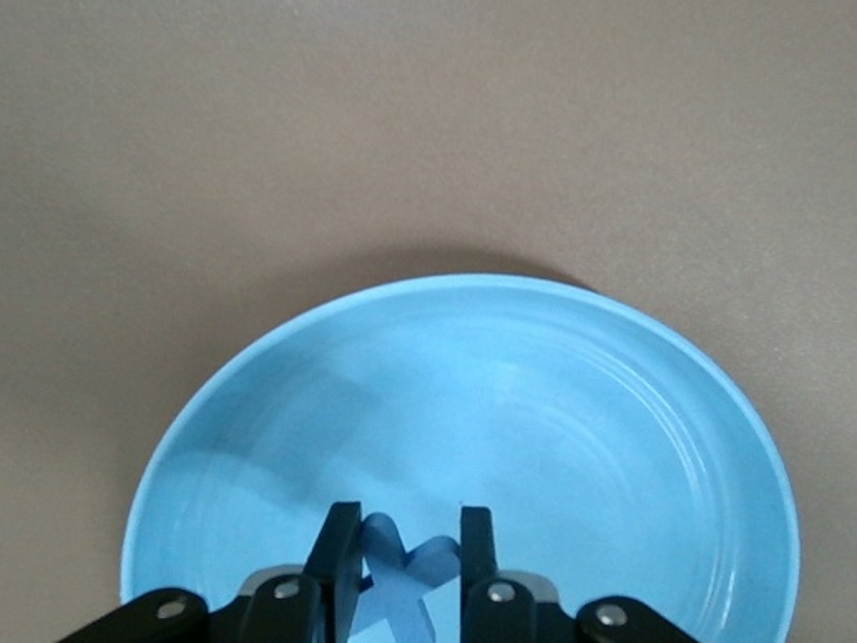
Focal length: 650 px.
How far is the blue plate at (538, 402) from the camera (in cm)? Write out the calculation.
Physical size ≈ 17.2 cm
Edge pixels: (177, 419), (793, 499)
Apparent size = √((793 - 177)² + (499 - 419)²) = 621 px
Distance = focal length × physical size / apparent size = 650 × 17.2 / 621 = 18.0 cm
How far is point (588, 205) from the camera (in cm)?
18.7
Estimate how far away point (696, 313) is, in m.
0.20
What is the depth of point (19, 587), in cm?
20.7
